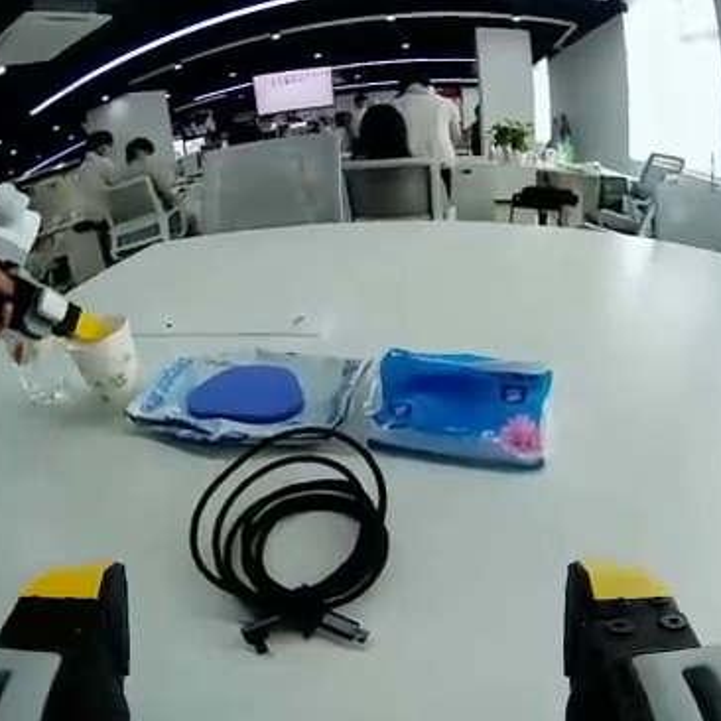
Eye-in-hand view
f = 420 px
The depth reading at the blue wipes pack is 12.2 in.
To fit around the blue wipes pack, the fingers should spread 3.2 in.
